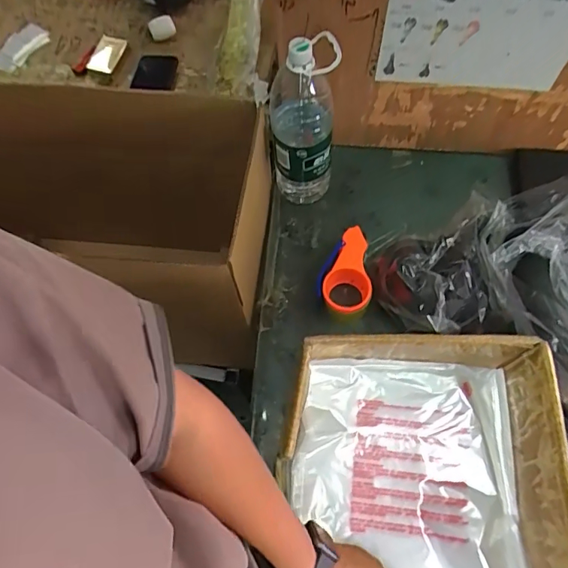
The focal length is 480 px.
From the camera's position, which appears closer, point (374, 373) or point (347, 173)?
point (374, 373)

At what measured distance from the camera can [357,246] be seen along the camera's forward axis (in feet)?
2.614

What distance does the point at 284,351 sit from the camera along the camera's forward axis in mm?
804

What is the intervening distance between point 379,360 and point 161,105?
0.517 metres

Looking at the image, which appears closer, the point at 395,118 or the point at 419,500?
the point at 419,500

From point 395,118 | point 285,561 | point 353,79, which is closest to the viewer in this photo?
point 285,561

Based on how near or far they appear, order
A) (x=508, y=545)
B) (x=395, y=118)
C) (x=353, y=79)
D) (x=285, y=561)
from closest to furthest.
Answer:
1. (x=285, y=561)
2. (x=508, y=545)
3. (x=353, y=79)
4. (x=395, y=118)

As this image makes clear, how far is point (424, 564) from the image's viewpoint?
0.610 meters

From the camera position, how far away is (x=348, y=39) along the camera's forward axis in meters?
0.731

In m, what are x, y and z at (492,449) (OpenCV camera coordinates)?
(0.281, 0.223, 0.646)

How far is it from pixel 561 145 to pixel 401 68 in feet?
1.194

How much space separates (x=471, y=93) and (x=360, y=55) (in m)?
0.208

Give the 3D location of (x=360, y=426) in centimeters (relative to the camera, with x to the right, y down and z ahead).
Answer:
(10.7, 20.0, 67.1)

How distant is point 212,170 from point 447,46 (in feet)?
1.544

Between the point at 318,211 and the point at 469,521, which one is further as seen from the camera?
the point at 318,211

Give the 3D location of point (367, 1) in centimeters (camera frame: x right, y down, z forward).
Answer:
(11.9, -40.5, 68.5)

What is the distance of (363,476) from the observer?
65.6cm

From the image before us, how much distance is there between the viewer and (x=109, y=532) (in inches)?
8.38

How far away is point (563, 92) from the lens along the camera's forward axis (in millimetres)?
791

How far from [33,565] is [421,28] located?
795 mm

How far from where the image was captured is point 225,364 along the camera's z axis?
1084 mm

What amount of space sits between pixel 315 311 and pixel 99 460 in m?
0.593

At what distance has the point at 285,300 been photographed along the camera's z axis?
32.58 inches
